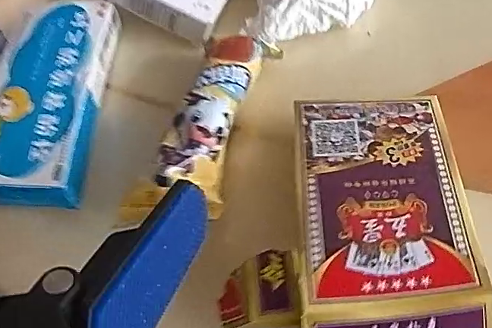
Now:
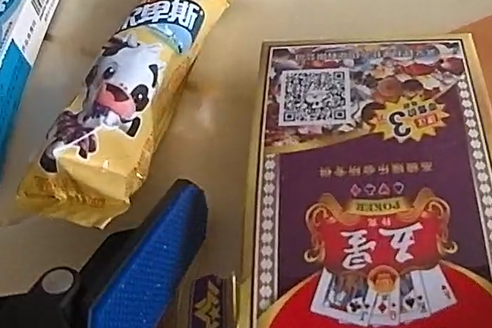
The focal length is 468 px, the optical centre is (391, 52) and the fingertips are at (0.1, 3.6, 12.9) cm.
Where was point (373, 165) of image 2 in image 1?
[378, 180]
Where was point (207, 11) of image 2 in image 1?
[253, 74]
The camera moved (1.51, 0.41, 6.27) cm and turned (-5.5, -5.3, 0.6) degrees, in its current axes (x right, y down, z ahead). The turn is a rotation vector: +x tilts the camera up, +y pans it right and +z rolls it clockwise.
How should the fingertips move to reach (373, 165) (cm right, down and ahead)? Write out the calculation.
Same point in image 1: (378, 180)
Lens distortion: small
With the camera's turn undone = (378, 180) rotated by (5.5, 5.3, -0.6) degrees = (422, 133)
Parallax in x = 422 - 373 = 49 px
Pixels from centre = 422 - 391 = 31 px
Depth = (focal length * move right - pixels from centre * move ahead) / parallax = (468 * 1.51 - 31 * 6.27) / 49 = (706.68 - 194.37) / 49 = 512.31 / 49 = 10.5 cm
Right of the camera = (x - centre x) * depth / focal length = (373 - 391) * 10.5 / 468 = -0.4 cm
Down from the camera = (y - centre y) * depth / focal length = (165 - 52) * 10.5 / 468 = 2.5 cm
Offset = (right, down, depth) - fingertips = (-0.4, 2.5, 10.5) - (0.1, 3.6, 12.9) = (-0.5, -1.1, -2.4) cm
Is that point where the fingertips would close? maybe
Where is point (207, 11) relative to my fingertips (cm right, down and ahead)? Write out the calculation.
Same point in image 1: (253, 74)
Lens distortion: noticeable, but triangulation still works here
With the camera's turn undone = (253, 74) rotated by (5.5, 5.3, -0.6) degrees = (299, 30)
Parallax in x = 299 - 207 = 92 px
Pixels from centre = 299 - 391 = -92 px
Depth = (focal length * move right - pixels from centre * move ahead) / parallax = (468 * 1.51 - (-92) * 6.27) / 92 = (706.68 - (-576.84)) / 92 = 1283.52 / 92 = 14.0 cm
Right of the camera ≈ -5.8 cm
Down from the camera ≈ -1.3 cm
Offset = (right, down, depth) - fingertips = (-5.8, -1.3, 14.0) - (0.1, 3.6, 12.9) = (-5.9, -4.9, 1.1) cm
Is that point where the fingertips would close? no
